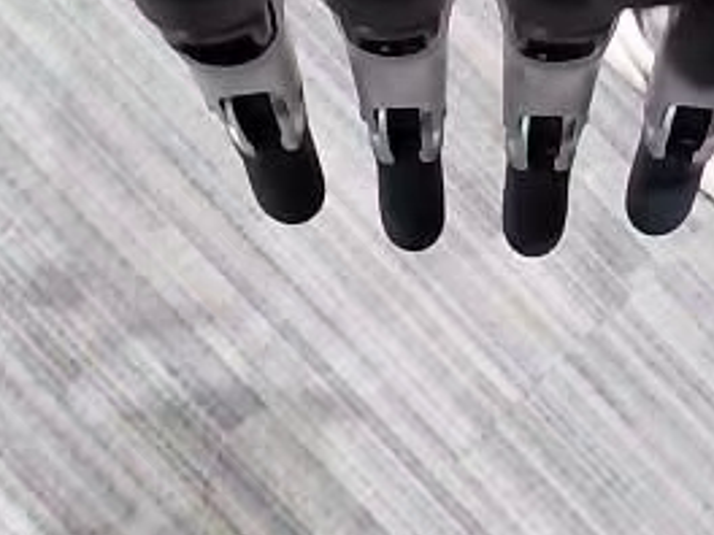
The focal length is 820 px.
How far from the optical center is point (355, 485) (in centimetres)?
56.9

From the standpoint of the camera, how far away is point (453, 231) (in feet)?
2.075

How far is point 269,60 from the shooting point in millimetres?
137

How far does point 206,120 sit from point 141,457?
0.813ft

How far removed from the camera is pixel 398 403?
1.928ft

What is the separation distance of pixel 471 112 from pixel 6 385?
0.383 metres

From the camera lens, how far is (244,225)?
631mm

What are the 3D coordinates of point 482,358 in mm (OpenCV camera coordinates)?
(92, 65, 599)

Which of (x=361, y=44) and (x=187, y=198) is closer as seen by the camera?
(x=361, y=44)

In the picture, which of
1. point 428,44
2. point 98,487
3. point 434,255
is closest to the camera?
point 428,44

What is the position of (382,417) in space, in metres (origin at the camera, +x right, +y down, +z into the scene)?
(0.018, 0.106, 0.584)

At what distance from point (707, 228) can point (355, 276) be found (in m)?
0.279

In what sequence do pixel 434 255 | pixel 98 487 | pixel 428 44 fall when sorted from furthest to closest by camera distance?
1. pixel 434 255
2. pixel 98 487
3. pixel 428 44

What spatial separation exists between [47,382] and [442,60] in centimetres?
50.5

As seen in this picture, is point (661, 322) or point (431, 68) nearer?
point (431, 68)

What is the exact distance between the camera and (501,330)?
606 mm

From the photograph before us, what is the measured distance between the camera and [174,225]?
63.1 centimetres

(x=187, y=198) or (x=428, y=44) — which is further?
(x=187, y=198)

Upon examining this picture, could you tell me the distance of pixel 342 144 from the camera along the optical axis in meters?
0.654

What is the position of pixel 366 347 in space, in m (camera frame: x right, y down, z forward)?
(0.007, 0.057, 0.601)

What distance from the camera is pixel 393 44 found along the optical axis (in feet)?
0.457

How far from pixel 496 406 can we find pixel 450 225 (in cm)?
14.2

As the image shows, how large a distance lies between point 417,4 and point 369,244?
51.0 centimetres
